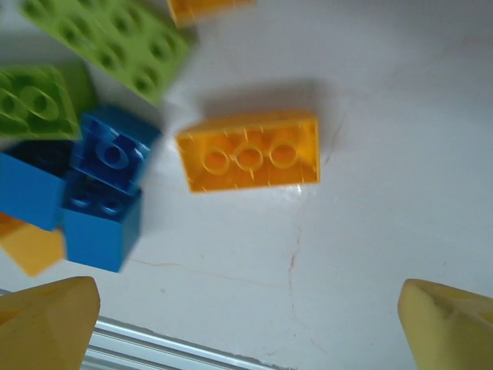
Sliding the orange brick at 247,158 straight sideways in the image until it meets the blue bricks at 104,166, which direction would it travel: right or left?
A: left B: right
A
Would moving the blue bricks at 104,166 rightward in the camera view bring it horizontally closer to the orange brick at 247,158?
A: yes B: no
A
